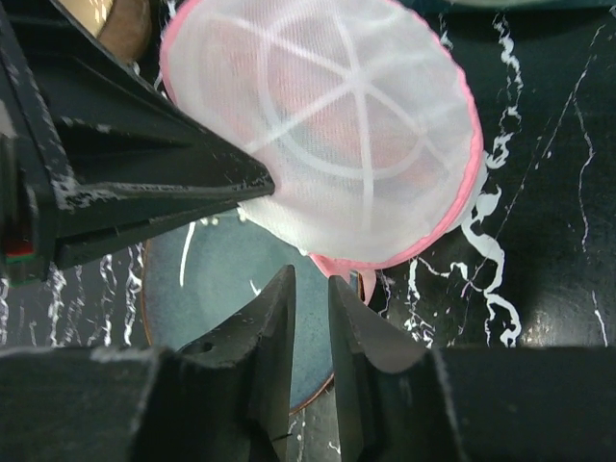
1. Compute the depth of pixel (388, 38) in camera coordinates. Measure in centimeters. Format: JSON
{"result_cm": 18.4}
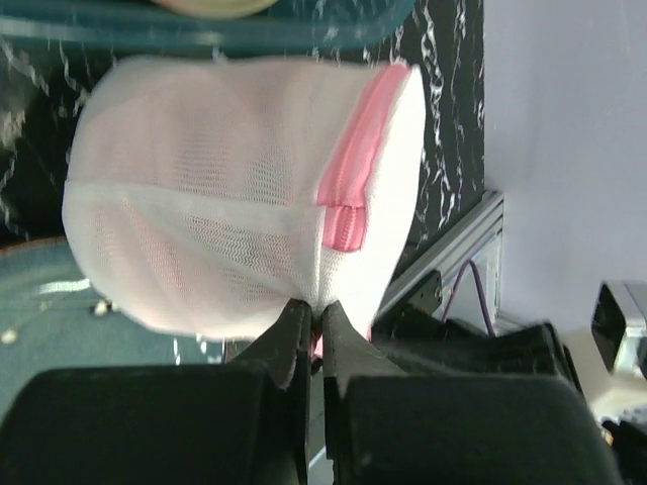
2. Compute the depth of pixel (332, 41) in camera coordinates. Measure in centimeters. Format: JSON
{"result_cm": 23.8}
